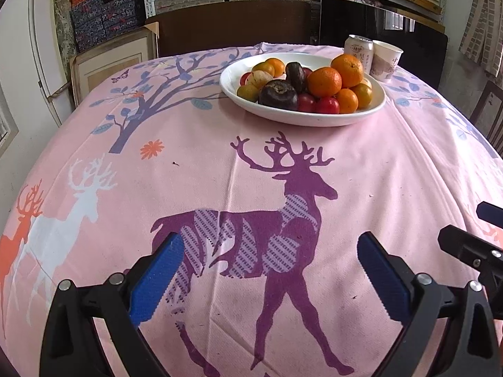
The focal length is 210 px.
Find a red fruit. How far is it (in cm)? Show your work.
Location: (328, 106)
Endpoints: (315, 105), (339, 105)
Apparent span = 339 − 315 = 24 px
Actual span ≈ 2.8 cm
Depth = focal length × actual span / apparent span = 210 × 2.8 / 24 = 24.5 cm
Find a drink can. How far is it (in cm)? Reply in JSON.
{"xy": [358, 46], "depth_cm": 34.1}
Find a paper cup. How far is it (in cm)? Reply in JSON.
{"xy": [387, 54], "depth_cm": 34.1}
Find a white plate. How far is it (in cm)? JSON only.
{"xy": [312, 121], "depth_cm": 22.3}
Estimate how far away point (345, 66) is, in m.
0.237
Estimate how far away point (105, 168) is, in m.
0.202
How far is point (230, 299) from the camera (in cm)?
12.6
